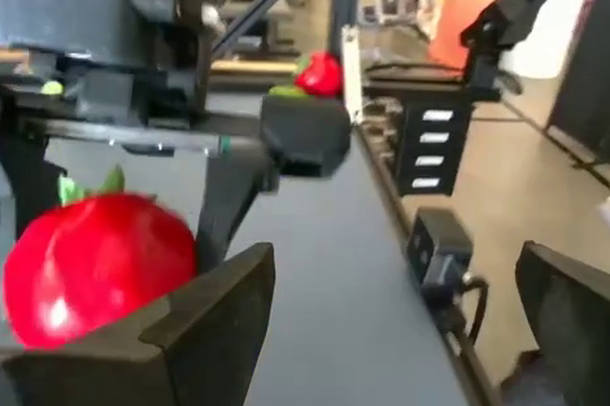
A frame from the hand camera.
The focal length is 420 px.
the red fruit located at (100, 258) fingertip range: 4.2 inches
